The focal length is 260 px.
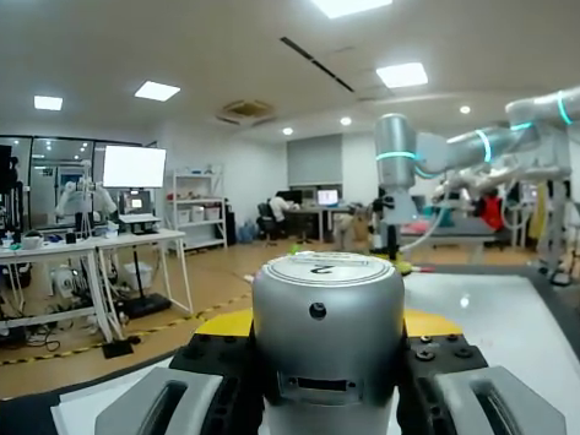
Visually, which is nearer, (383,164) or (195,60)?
(383,164)

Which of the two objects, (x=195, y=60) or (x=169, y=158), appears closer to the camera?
(x=195, y=60)

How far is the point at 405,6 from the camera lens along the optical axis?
60.02 inches

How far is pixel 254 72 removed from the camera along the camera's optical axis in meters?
2.989

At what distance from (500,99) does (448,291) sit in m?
4.177

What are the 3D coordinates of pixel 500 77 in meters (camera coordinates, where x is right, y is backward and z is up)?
(2.771, -2.249, 1.888)

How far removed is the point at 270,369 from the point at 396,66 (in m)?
3.445

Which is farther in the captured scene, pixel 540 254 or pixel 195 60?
pixel 195 60

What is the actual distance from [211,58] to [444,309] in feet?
10.500

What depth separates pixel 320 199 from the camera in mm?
5374

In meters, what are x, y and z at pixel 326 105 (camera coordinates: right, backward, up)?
(0.602, -4.228, 1.954)

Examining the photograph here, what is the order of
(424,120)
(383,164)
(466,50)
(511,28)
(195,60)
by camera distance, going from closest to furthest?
(383,164) → (511,28) → (466,50) → (195,60) → (424,120)

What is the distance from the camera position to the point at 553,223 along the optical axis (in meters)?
1.323

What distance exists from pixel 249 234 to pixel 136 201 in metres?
3.575

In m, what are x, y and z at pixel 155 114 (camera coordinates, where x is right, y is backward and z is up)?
(-2.610, -4.141, 1.836)

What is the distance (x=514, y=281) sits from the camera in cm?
50.2

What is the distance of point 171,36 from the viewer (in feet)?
6.512

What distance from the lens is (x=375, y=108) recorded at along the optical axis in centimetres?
394.1

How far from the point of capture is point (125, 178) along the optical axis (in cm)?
194.6

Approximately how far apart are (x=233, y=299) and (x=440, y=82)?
12.607ft

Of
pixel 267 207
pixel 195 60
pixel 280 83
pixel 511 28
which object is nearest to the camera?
pixel 511 28

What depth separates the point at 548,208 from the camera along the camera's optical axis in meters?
1.378

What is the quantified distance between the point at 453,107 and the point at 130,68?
16.107 feet
